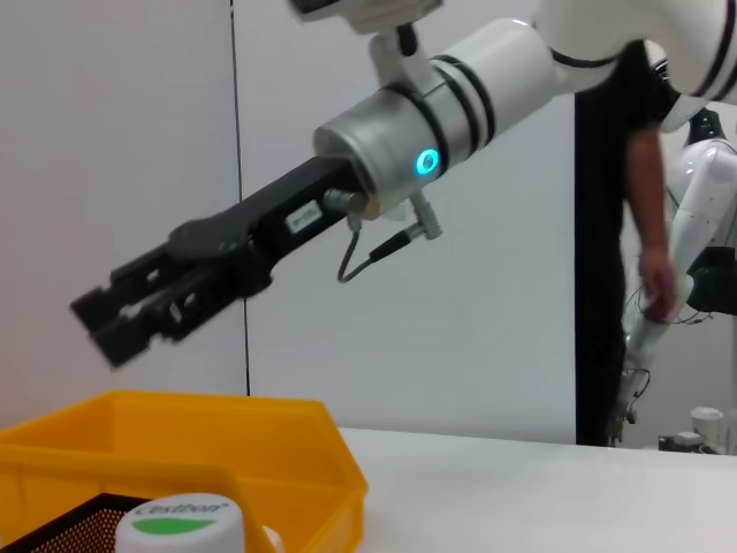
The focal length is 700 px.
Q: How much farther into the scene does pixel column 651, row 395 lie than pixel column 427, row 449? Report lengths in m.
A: 1.655
